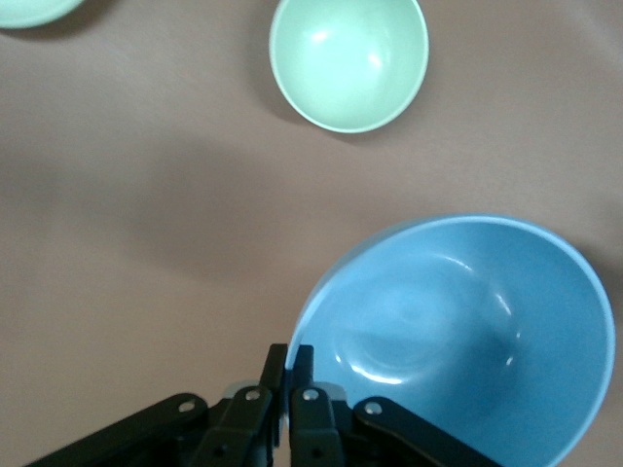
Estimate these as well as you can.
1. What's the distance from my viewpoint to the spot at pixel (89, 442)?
94 mm
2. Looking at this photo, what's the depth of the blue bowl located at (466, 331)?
196 mm
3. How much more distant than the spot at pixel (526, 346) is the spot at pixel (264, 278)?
237 mm
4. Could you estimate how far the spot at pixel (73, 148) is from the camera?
369 mm
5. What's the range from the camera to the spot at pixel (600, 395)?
154 mm
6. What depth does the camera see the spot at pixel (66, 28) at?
343 mm
